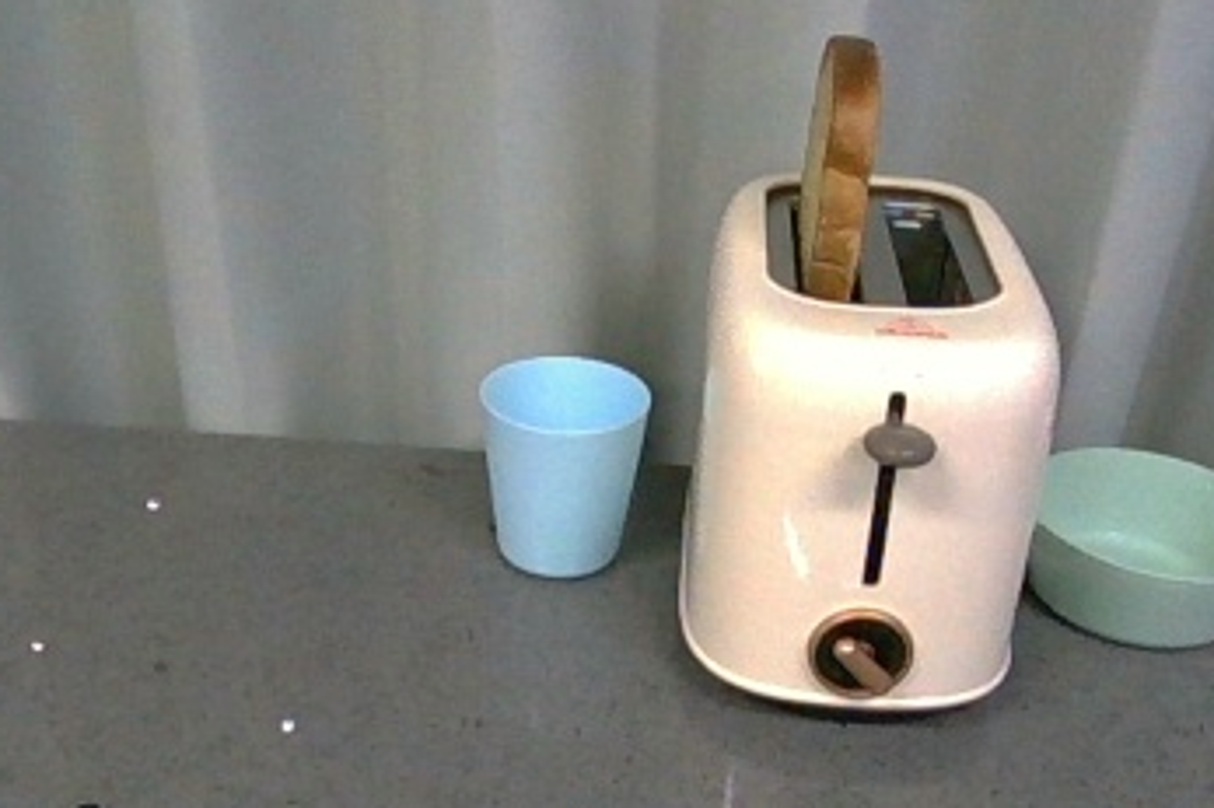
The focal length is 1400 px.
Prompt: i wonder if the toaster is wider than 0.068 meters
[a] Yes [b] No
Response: a

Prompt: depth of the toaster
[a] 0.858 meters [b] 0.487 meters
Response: b

